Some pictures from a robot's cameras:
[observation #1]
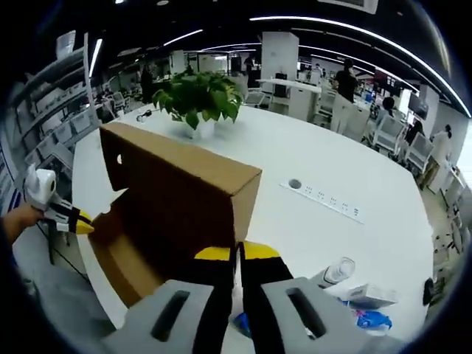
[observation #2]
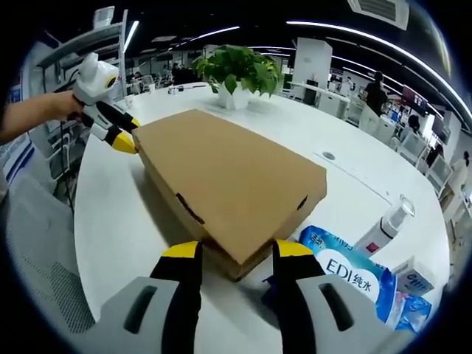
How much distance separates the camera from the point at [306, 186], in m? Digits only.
0.142

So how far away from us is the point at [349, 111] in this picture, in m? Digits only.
2.158

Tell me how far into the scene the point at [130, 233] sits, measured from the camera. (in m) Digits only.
0.180

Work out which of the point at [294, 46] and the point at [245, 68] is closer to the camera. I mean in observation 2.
point at [245, 68]

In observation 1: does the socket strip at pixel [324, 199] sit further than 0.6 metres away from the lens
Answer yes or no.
No

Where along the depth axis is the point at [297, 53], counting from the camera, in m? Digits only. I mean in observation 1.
3.716

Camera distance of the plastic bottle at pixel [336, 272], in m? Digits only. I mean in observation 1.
0.149

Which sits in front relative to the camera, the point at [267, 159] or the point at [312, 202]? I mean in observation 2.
point at [312, 202]

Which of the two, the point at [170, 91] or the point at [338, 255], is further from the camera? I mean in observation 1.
point at [170, 91]

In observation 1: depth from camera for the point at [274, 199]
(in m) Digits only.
0.397

